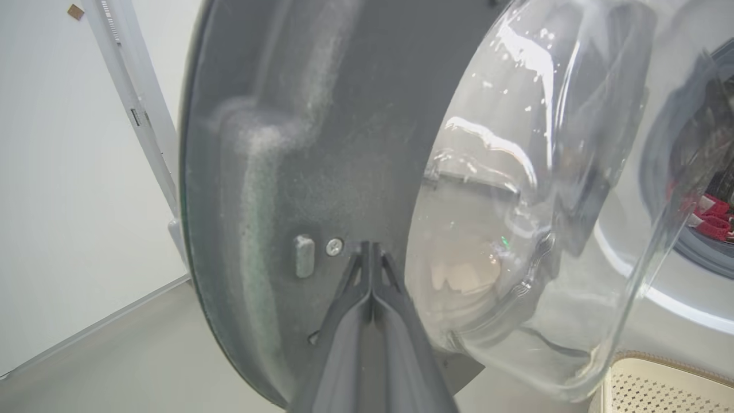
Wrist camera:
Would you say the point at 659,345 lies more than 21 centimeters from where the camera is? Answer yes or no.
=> yes
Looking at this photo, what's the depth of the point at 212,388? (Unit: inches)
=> around 19.0 inches
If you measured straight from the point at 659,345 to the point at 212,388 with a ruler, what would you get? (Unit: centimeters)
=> around 70.9 centimeters
